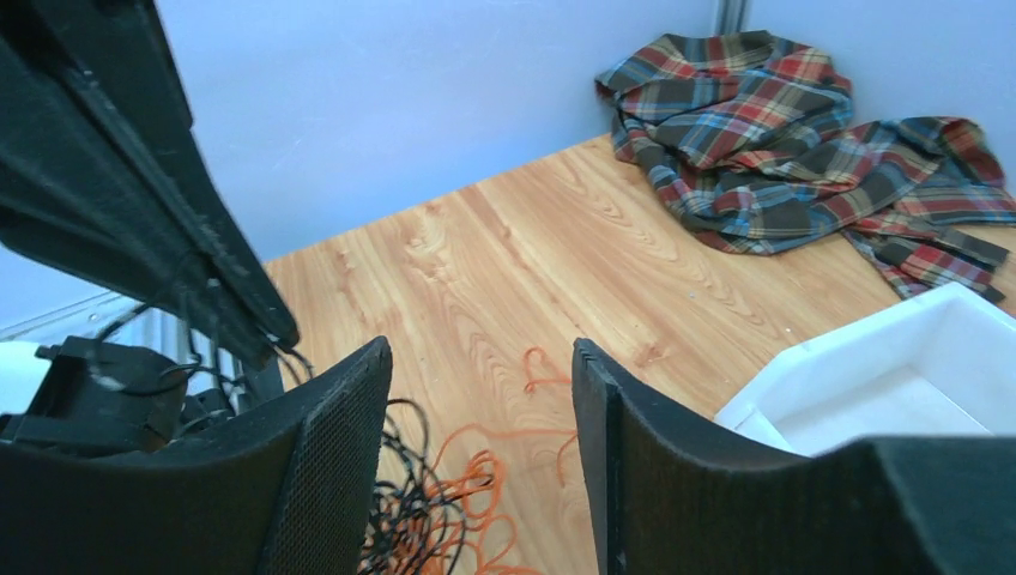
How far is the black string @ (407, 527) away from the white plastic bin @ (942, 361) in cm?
39cm
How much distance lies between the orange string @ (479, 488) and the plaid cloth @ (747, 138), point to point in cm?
44cm
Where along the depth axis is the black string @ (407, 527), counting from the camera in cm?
35cm
